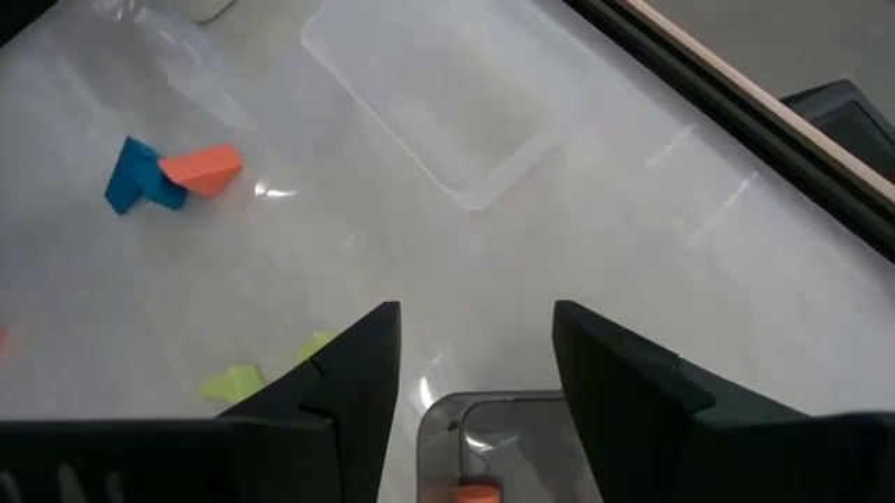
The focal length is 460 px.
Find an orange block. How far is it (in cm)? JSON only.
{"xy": [203, 169], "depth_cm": 36.0}
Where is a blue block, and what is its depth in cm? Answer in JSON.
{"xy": [162, 190], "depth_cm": 36.6}
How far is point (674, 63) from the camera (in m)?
0.331
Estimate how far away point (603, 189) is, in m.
0.330
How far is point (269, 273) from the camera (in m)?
0.361
